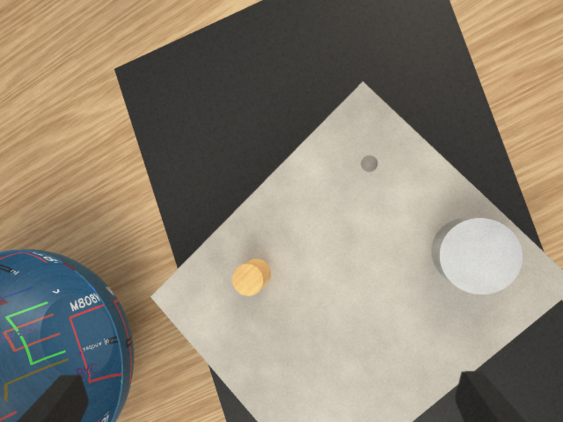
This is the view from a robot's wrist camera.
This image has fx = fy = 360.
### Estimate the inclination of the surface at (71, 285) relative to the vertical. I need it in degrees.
59°

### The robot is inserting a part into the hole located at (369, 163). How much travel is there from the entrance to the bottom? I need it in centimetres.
0.4 centimetres

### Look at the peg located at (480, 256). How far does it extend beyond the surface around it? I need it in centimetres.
2.1 centimetres

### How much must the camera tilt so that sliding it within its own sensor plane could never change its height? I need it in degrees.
11°

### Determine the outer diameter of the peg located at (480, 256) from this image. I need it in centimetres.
4.3 centimetres

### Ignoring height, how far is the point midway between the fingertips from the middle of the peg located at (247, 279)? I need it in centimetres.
4.1 centimetres

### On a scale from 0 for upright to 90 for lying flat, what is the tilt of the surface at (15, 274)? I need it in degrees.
42°

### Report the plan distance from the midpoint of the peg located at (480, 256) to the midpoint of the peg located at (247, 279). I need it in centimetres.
13.5 centimetres

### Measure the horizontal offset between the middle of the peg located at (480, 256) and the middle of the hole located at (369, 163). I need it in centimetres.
8.1 centimetres

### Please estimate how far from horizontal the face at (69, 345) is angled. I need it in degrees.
0°

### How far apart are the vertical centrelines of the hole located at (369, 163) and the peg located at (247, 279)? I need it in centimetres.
10.5 centimetres

